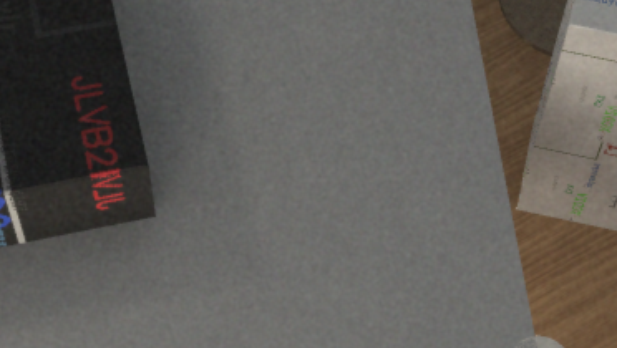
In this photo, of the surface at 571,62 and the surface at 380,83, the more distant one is the surface at 571,62.
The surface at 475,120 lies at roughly 47 cm from the camera.
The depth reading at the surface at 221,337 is 43 cm.
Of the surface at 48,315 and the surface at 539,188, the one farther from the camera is the surface at 539,188.
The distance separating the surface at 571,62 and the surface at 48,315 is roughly 38 cm.
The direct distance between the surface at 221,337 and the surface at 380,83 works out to 9 cm.
